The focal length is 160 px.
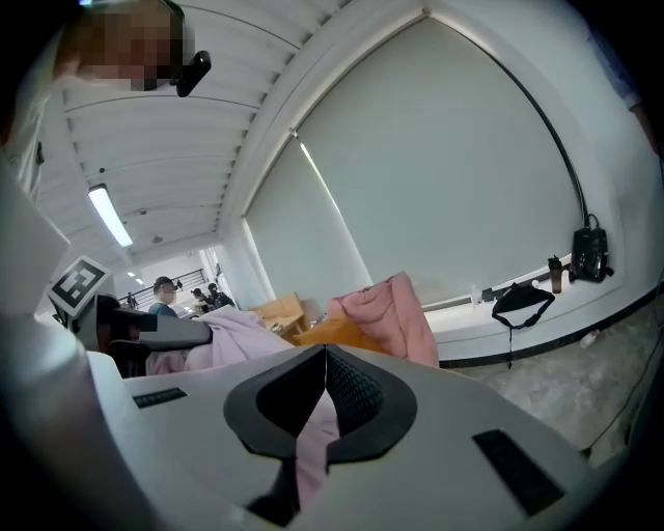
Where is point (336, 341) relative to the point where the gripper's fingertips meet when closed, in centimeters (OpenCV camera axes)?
(3.7, 34.6, 67.1)

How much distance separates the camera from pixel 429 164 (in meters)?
0.833

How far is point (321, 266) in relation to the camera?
1639 millimetres

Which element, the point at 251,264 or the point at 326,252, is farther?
the point at 251,264

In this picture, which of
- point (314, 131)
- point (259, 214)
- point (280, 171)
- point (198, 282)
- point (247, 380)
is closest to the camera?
point (247, 380)

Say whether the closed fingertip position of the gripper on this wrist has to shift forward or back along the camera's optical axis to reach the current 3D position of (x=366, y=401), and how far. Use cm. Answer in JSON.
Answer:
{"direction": "back", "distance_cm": 4.5}

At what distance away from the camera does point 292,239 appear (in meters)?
1.795

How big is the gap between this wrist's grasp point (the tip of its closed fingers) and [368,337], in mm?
914

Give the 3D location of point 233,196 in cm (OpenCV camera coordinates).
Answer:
(-148.2, -106.4, 205.9)

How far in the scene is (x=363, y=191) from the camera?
3.771 ft

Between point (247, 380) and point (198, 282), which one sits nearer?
point (247, 380)

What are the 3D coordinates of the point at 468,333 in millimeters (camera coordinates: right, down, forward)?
(888, 436, 773)

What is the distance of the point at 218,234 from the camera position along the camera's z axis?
2.864 metres

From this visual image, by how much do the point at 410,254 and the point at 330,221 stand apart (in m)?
0.755

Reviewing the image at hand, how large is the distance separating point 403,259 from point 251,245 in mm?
2257

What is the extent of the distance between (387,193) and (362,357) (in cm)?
119.9

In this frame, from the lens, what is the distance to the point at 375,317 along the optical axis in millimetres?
1010

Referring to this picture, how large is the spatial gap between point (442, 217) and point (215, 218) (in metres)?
3.357

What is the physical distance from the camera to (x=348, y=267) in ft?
4.735

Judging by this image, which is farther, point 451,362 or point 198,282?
point 198,282

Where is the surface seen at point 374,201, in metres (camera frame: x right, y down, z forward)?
(0.330, -0.494, 1.128)

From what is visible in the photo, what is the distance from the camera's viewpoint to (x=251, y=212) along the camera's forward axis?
2183mm

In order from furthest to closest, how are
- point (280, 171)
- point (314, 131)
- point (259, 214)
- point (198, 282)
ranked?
point (198, 282) → point (259, 214) → point (280, 171) → point (314, 131)

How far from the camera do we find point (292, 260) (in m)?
1.904

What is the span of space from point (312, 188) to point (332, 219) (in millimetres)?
385

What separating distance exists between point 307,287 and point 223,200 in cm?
200.9

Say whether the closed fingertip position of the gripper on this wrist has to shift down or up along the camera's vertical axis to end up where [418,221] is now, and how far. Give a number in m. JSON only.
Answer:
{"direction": "up", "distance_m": 0.363}
